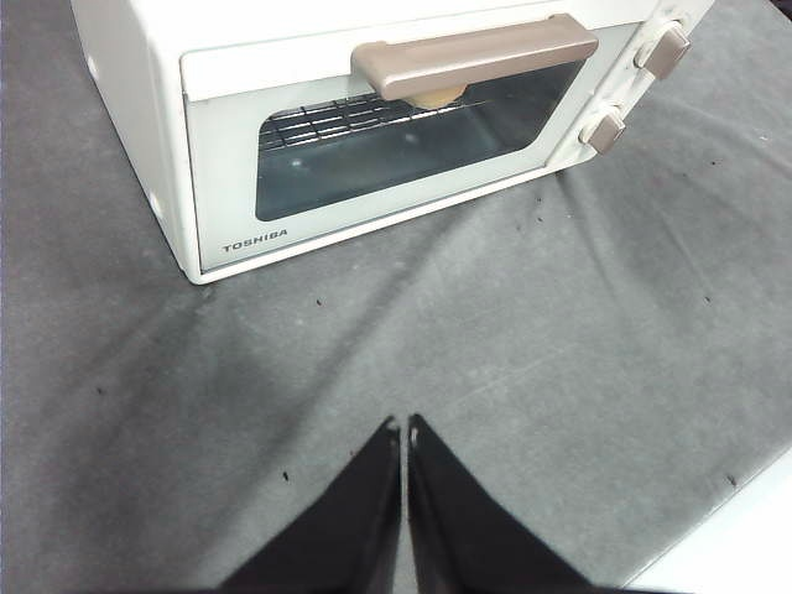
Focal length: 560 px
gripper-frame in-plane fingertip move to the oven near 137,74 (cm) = left: 11.9 and up: 7.6
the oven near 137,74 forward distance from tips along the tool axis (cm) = 16.3
